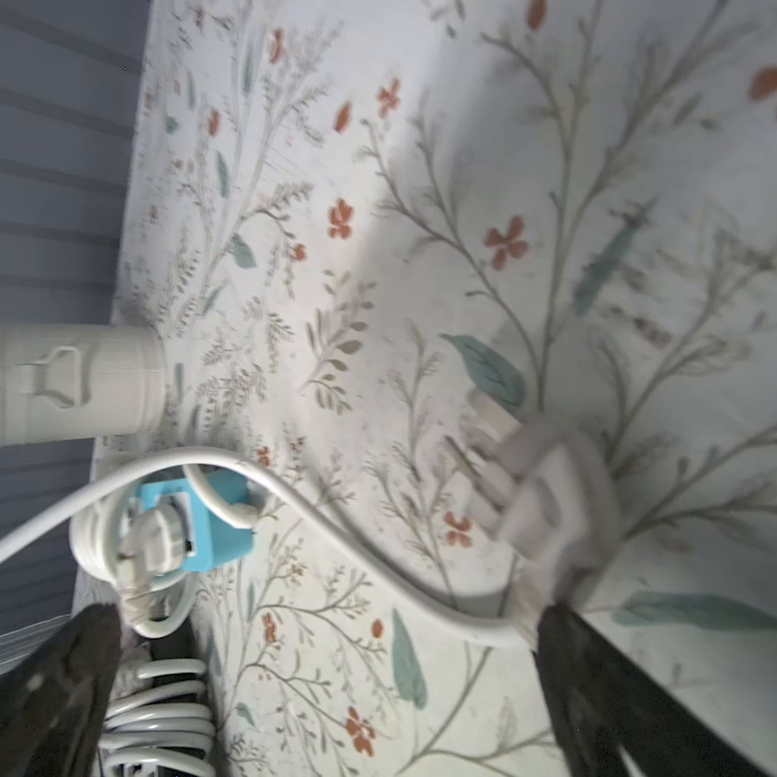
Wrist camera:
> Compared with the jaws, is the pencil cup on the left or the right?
left
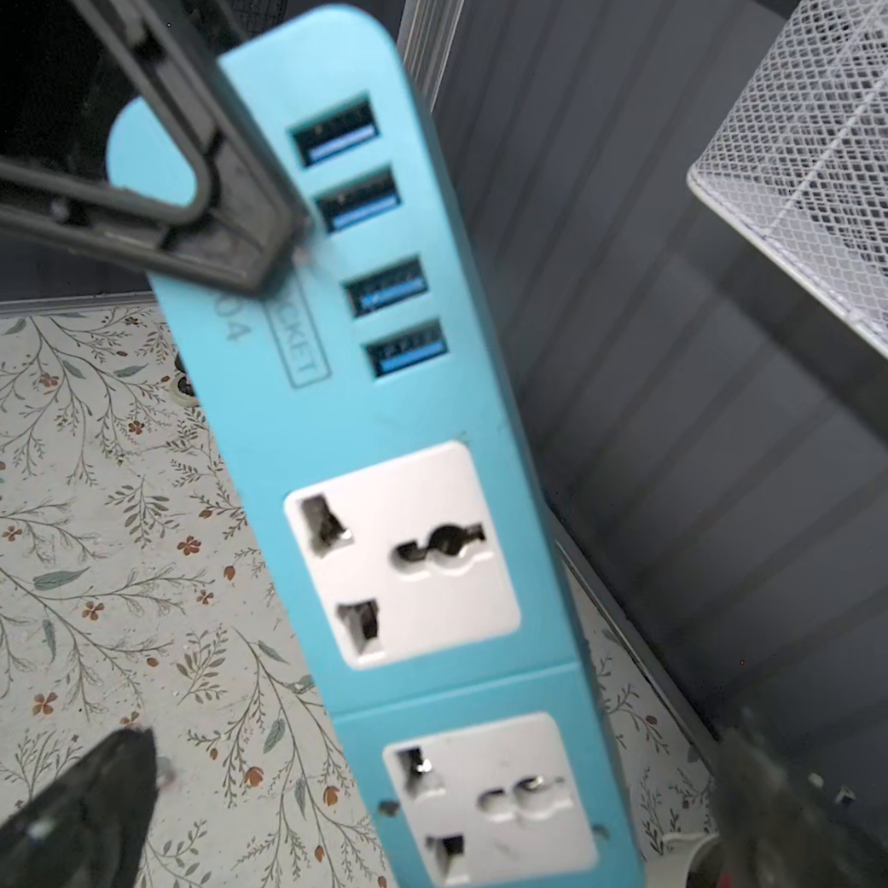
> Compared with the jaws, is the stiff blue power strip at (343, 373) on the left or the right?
left
